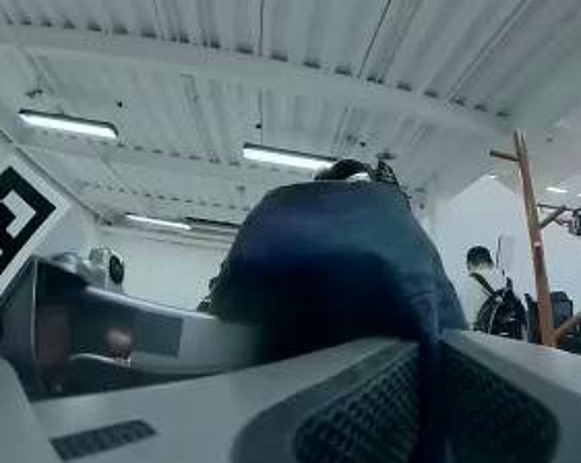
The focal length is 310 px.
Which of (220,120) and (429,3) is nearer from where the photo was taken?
(429,3)

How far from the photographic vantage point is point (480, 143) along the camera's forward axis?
2.51 m

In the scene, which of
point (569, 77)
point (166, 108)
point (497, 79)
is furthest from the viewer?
point (166, 108)

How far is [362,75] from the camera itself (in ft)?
7.01

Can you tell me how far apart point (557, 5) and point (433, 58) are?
2.981ft

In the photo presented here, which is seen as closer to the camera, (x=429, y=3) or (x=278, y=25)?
(x=429, y=3)

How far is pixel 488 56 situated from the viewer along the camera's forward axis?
1.60m

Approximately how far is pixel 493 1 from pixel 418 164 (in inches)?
84.57

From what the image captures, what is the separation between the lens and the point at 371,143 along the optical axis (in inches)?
119.90

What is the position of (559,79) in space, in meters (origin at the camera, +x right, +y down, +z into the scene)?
(1.805, -1.088, 1.462)

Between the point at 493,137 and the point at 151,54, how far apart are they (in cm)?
287.4

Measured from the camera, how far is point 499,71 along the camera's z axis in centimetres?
168.5

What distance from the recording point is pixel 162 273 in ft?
20.92

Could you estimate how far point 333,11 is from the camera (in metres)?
1.66

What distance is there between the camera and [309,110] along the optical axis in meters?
2.72

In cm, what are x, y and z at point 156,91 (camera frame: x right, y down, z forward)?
(-128.0, -118.3, 282.4)

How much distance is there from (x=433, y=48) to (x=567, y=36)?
3.076 feet

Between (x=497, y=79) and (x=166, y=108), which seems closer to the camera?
(x=497, y=79)

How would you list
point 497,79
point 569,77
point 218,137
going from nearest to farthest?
1. point 569,77
2. point 497,79
3. point 218,137

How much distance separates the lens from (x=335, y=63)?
82.10 inches

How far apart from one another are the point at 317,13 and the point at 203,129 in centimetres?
194.8

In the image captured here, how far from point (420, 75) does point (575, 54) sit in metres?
1.16

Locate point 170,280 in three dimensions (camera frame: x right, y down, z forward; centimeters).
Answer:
(-228.8, 91.8, 637.1)
